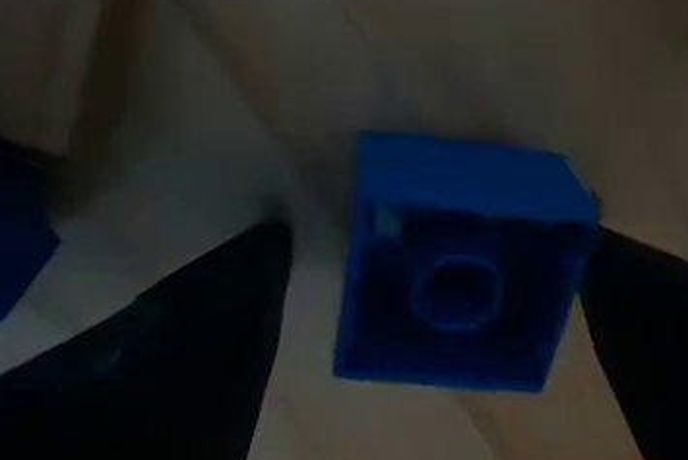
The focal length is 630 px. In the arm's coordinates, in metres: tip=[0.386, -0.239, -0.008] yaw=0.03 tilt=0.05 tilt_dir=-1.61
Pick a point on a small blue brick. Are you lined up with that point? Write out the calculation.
Small blue brick: at (473, 239)
Spot straight below the gripper: (438, 246)
Gap right in the picture ≈ 0.002 m
Gap up in the picture ≈ 0.014 m
Picture right, in the arm's axes = (cos(yaw), sin(yaw)) = (cos(0.03), sin(0.03)) = (1.000, 0.030)
Picture up, in the arm's axes = (-sin(yaw), cos(yaw)) = (-0.030, 1.000)
Move = gap right × picture right + gap up × picture up = 0.002 × (1.000, 0.030) + 0.014 × (-0.030, 1.000) = (0.002, 0.014) m
Target = tip + move = (0.386, -0.239) + (0.002, 0.014) = (0.388, -0.225) m
Distance to move = √(0.002² + 0.014²) = 0.014 m
Lined up (within 0.02 m)? 0.014 < 0.02, so yes
